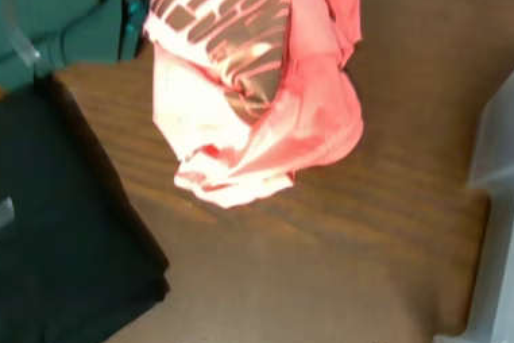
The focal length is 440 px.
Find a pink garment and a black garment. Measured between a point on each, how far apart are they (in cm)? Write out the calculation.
Pink garment: pixel (243, 157), depth ≈ 27.7 cm
Black garment: pixel (42, 289), depth ≈ 26.5 cm
Difference in the image plane ≈ 14.6 cm
Depth difference = 27.7 − 26.5 = 1.2 cm
Total distance = √(difference in the image plane² + depth difference²) = √(14.6² + 1.2²) = 14.6 cm
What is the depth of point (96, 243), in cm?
27.4
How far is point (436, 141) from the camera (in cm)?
30.2
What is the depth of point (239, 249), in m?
0.304
